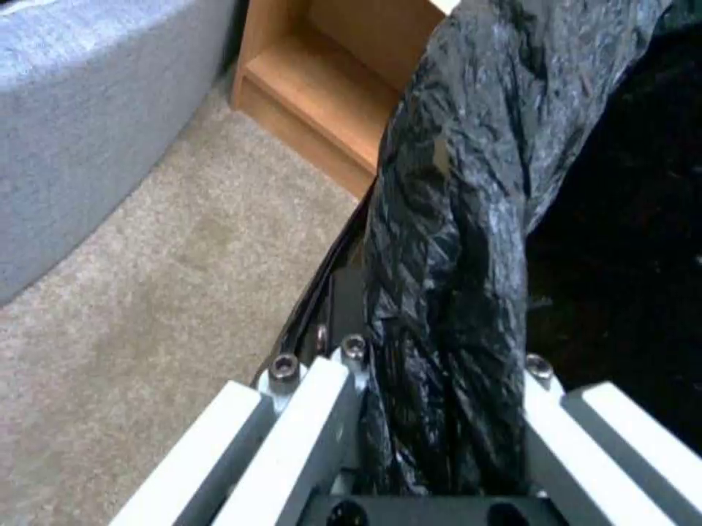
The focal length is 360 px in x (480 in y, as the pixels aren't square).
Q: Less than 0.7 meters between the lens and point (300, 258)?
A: Yes.
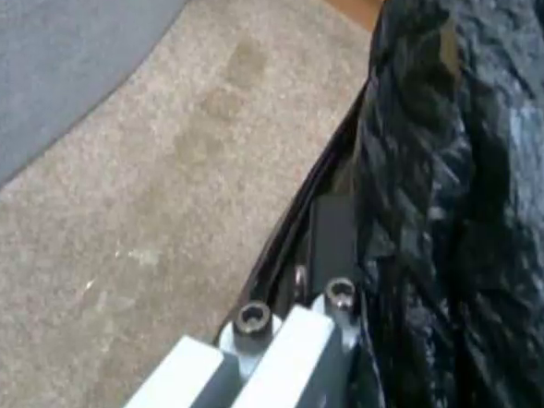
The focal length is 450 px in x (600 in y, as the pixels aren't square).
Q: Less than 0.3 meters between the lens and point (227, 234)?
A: No.
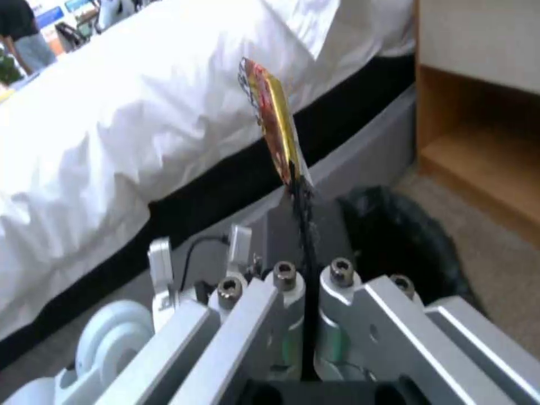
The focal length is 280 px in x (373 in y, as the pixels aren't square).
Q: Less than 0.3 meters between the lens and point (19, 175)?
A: No.
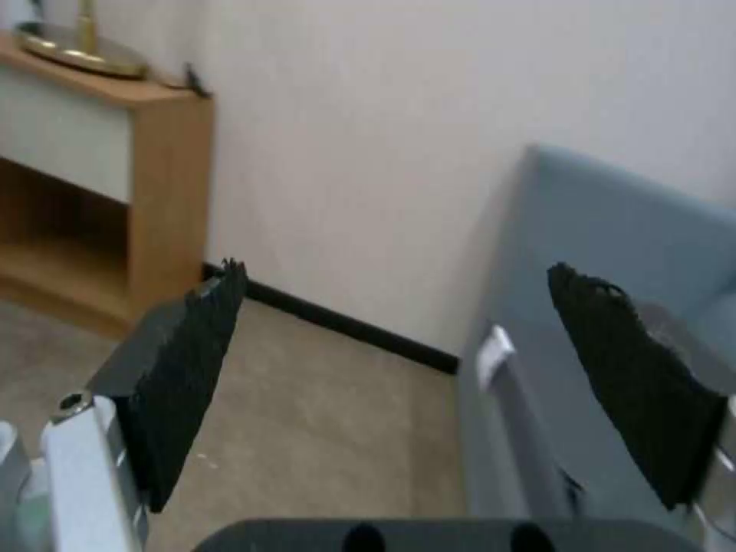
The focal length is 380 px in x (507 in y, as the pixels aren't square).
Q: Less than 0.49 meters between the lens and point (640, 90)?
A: No.
